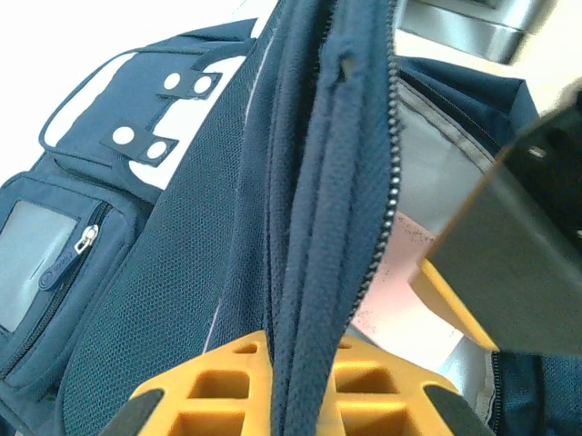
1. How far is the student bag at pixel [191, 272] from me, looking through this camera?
Roughly 18.4 centimeters.
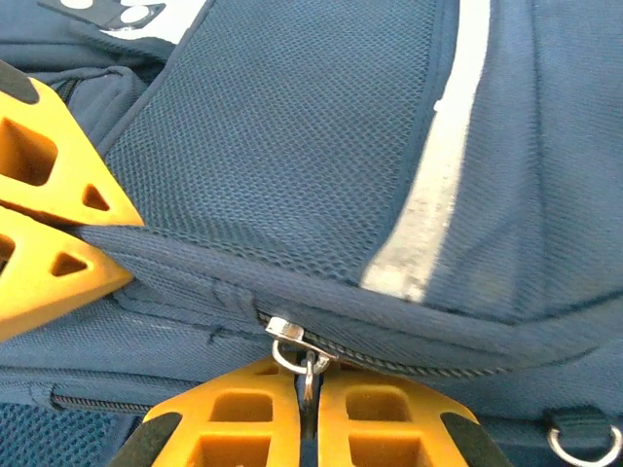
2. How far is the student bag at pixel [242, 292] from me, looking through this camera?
Roughly 6.9 centimeters.
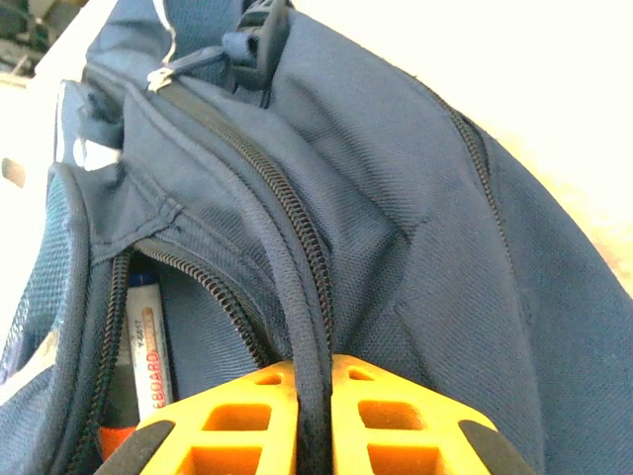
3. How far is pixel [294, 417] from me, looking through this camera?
Roughly 6.6 centimeters.
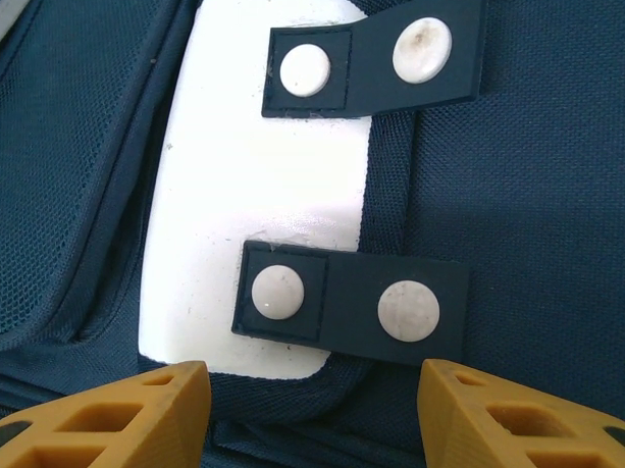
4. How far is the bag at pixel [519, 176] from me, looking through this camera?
Roughly 9.6 centimeters.
